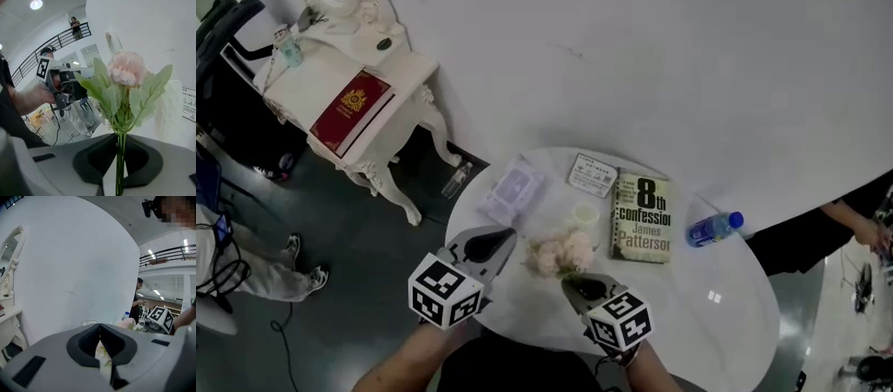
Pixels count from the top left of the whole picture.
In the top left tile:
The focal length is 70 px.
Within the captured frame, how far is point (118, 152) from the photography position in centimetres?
8.6

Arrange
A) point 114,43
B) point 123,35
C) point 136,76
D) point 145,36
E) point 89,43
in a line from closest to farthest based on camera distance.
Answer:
point 136,76 → point 145,36 → point 123,35 → point 114,43 → point 89,43

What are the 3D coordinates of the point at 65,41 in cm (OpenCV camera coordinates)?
(-183.7, -283.8, 310.9)

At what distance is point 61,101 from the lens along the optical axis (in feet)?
0.666

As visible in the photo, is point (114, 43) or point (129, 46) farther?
point (114, 43)

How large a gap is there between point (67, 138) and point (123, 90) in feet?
7.451

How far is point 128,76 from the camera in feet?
0.286

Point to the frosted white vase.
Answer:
(169,107)

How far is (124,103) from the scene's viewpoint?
9.1cm

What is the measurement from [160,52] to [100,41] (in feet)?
6.899

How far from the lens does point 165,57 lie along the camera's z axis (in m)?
0.268

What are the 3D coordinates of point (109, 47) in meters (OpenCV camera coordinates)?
(0.161, -0.943, 1.162)

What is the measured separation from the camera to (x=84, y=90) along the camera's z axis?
0.235 m

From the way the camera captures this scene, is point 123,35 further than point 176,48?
Yes

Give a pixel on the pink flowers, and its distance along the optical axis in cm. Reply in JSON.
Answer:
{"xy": [126, 69], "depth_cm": 8.9}

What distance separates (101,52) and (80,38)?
1.861 metres

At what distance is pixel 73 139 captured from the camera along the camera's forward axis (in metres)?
1.709

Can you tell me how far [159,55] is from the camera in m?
0.311

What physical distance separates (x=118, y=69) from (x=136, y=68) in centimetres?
2.7
